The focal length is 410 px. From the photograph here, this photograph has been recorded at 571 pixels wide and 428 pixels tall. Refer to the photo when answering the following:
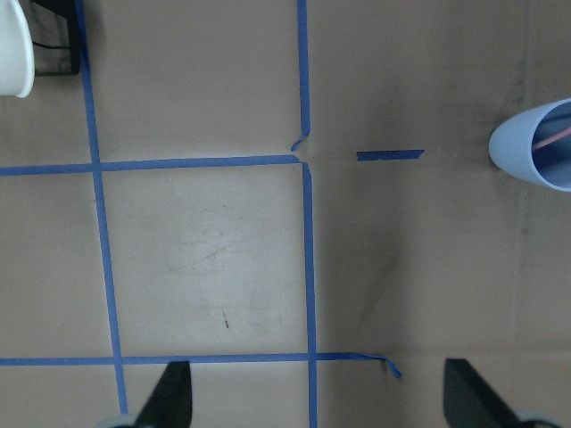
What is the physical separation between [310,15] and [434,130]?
0.183m

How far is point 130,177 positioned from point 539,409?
0.567 metres

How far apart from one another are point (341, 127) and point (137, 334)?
0.349 metres

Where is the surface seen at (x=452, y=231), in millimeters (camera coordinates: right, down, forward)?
(186, 20, 471)

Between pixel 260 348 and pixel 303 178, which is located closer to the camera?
pixel 303 178

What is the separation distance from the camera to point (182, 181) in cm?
47.2

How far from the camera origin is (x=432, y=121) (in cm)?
45.1

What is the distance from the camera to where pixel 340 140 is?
0.458 meters

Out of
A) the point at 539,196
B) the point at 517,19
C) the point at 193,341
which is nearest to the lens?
the point at 517,19

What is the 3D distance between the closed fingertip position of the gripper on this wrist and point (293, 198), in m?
0.320

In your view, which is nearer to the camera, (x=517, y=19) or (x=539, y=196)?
(x=517, y=19)

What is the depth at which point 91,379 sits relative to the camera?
52.0cm

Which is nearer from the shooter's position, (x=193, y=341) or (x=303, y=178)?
(x=303, y=178)

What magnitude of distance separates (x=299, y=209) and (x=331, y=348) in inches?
6.91

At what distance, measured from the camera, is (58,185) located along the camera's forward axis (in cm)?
47.8

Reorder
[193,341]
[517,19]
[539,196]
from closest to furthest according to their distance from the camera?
[517,19], [539,196], [193,341]

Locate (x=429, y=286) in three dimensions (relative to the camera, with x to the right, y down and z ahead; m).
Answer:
(0.164, 0.086, 0.483)

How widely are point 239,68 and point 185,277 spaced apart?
0.817 feet

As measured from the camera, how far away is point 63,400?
52.6cm

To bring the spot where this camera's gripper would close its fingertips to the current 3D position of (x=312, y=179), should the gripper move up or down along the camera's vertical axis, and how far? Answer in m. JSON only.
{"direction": "up", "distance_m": 0.097}

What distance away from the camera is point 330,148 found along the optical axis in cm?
46.0

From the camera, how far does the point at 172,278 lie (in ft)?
1.618

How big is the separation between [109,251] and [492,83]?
0.472m

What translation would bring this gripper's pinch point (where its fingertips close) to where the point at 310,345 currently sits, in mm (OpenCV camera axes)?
(14, 102, 341)

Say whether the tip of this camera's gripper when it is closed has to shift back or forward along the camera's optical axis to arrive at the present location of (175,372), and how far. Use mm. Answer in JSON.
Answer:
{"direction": "back", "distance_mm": 27}

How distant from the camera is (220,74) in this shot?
45.0 cm

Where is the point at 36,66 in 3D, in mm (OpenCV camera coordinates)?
(-278, -162, 451)
